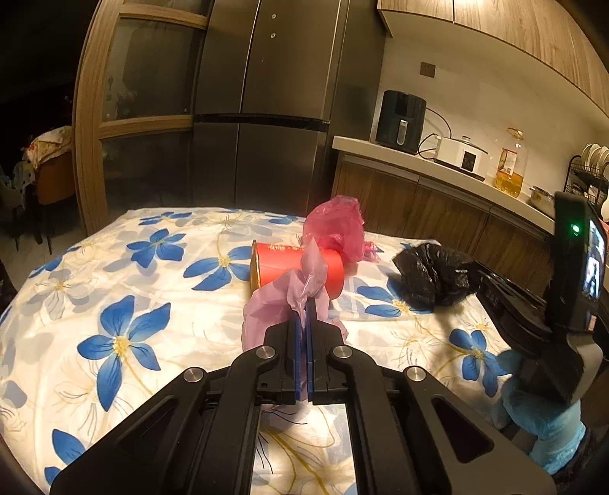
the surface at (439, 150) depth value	89 cm
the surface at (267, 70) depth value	69 cm
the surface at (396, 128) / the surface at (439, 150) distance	23 cm
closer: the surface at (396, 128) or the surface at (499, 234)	the surface at (499, 234)
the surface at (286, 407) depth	14 cm
